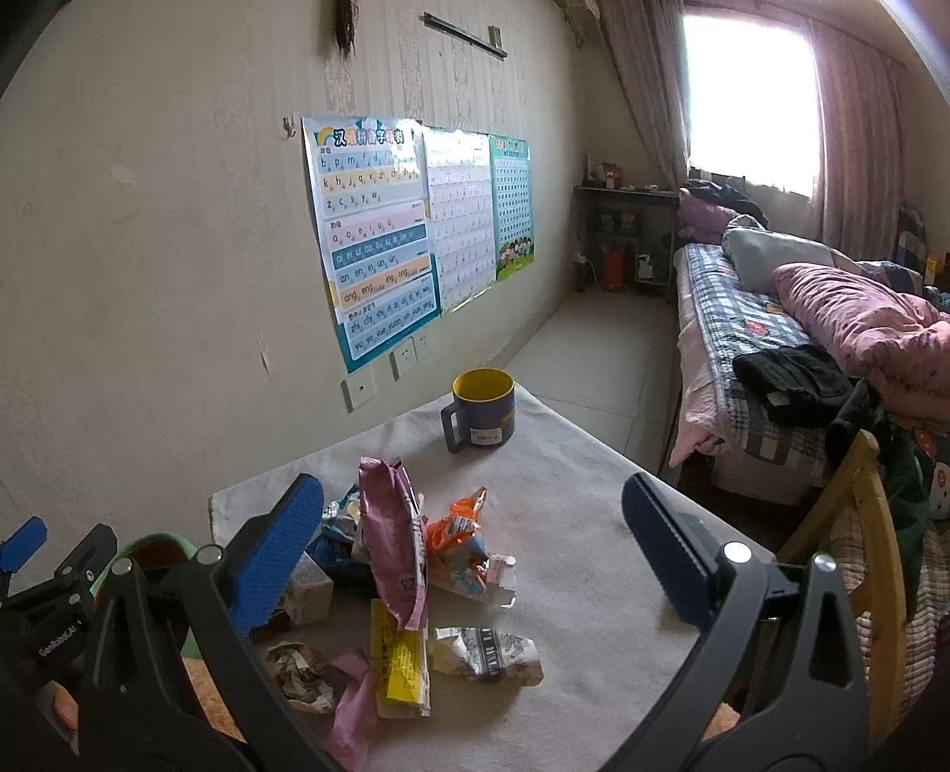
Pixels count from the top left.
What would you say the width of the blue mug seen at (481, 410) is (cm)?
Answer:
The blue mug seen at (481, 410): about 10.2 cm.
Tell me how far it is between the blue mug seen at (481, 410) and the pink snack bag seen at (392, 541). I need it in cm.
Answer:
I get 23.7 cm.
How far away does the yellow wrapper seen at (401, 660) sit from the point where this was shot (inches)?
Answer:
The camera is 8.1 in from the yellow wrapper seen at (401, 660).
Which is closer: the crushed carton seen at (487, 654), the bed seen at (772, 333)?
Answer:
The nearer one is the crushed carton.
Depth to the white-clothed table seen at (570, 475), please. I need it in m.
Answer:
0.443 m or so.
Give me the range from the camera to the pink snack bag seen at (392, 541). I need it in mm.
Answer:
The pink snack bag seen at (392, 541) sits about 258 mm away.
